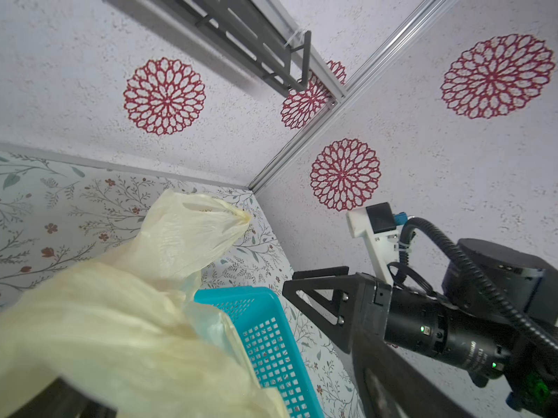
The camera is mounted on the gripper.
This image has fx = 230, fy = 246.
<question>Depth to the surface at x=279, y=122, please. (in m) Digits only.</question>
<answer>0.708</answer>
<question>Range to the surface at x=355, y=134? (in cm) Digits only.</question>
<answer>75.0</answer>
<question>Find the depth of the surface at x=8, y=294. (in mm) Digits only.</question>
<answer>240</answer>
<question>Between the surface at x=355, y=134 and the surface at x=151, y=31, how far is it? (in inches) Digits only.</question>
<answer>23.3</answer>
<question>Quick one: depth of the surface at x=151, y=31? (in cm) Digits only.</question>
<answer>35.1</answer>
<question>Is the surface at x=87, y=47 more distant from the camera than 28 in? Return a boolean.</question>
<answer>false</answer>
